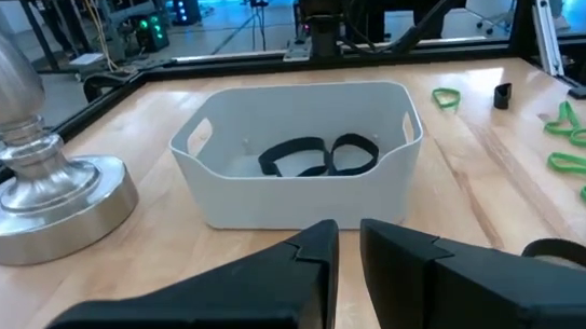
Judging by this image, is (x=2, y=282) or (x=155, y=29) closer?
(x=2, y=282)

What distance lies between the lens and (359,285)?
0.239 meters

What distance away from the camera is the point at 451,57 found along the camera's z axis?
25.00 inches

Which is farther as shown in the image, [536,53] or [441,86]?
[536,53]

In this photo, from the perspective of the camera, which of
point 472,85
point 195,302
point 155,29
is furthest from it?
point 155,29

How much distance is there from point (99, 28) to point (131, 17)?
38.0 centimetres

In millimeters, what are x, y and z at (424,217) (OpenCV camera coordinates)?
(111, 45, 289)

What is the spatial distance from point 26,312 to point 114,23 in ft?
13.540

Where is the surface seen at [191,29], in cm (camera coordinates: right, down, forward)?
(-124.5, -166.3, 439.7)

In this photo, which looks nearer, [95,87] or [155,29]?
[95,87]

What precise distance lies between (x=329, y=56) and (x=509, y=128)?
368 millimetres

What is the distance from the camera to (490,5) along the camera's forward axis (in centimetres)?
321.7

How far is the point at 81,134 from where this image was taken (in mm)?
522

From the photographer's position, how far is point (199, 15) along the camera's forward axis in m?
4.293

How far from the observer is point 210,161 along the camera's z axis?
0.355 meters

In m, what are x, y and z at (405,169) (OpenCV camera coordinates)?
(0.082, 0.004, 0.251)

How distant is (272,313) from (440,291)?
0.120 ft

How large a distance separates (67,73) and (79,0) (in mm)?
738

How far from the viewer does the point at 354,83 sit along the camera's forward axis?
35.1 cm

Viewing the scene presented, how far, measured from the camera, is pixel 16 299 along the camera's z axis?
0.268m

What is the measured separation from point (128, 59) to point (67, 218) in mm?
3969

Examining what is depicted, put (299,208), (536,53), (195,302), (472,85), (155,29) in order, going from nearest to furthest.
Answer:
(195,302)
(299,208)
(472,85)
(536,53)
(155,29)

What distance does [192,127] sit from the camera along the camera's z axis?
1.058 ft
